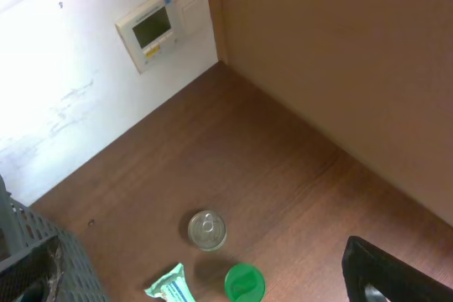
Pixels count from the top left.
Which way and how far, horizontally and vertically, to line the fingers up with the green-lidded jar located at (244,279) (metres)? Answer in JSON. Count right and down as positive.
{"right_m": 0.061, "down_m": 0.300}
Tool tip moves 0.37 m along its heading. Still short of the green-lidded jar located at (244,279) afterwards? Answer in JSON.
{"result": false}
